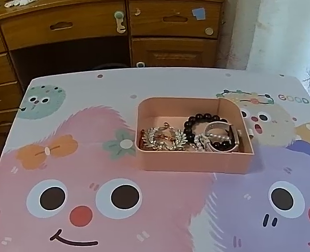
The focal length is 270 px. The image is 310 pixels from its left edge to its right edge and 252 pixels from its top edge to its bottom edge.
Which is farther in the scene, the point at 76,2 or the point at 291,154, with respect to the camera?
the point at 76,2

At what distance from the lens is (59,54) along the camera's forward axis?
1.37m

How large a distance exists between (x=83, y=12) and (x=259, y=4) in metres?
0.61

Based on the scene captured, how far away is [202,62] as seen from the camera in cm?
111.2

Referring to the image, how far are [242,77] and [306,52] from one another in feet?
0.62

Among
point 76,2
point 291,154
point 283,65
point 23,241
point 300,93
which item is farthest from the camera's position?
point 76,2

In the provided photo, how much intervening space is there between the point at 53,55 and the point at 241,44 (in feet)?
3.17

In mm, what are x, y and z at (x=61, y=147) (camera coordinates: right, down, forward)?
(-165, 33, 466)

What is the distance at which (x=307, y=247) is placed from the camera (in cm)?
33.4

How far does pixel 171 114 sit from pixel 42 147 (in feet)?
0.81

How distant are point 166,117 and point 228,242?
25.6cm

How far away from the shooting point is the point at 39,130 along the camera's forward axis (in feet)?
1.64

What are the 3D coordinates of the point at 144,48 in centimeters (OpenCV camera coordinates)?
(-3.3, -31.4, 106.5)

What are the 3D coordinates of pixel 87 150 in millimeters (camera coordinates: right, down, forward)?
(-115, 40, 461)

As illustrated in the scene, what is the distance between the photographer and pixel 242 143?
1.443 ft

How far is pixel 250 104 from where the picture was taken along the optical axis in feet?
1.83

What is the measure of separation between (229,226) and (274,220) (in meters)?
0.08

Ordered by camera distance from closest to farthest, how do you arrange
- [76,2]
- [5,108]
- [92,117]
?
1. [92,117]
2. [76,2]
3. [5,108]

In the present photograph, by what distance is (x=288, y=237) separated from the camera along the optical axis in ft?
1.14

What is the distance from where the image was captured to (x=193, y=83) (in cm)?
60.5

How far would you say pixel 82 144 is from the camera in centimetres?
47.0

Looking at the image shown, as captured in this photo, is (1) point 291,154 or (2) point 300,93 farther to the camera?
(2) point 300,93

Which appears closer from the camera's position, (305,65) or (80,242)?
(80,242)
